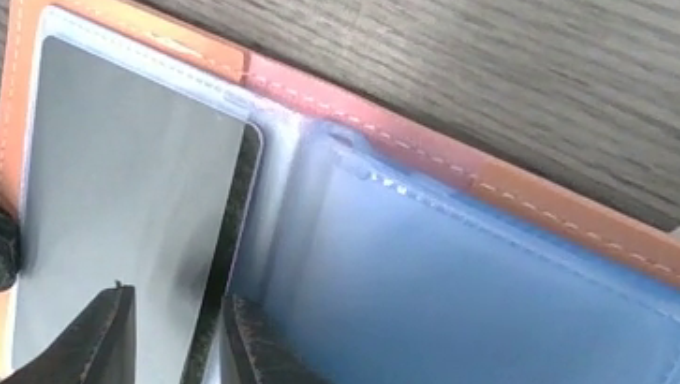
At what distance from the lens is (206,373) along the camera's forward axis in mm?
153

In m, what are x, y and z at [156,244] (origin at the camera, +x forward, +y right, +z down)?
(0.152, -0.035, 0.010)

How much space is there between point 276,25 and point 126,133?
3.7 cm

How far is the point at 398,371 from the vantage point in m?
0.131

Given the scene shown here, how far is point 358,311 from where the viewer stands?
5.22 inches

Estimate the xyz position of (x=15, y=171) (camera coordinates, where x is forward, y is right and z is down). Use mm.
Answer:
(171, -72, -5)

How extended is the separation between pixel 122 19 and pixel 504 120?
7.3cm

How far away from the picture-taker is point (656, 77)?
0.371ft

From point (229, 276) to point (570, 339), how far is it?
58 mm

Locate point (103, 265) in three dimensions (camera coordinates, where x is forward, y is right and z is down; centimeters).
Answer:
(16.1, -4.8, 1.5)

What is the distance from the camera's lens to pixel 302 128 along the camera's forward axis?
13.4 cm

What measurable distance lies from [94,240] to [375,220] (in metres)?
0.064

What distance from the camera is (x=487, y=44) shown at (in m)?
0.122

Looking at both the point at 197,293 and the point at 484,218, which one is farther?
the point at 197,293

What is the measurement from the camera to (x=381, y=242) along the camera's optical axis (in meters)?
0.128

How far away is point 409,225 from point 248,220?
1.19 inches

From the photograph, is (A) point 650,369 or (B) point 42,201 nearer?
(A) point 650,369

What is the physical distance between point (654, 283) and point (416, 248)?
0.031 m

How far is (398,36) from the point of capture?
0.128 meters

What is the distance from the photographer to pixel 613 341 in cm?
11.4
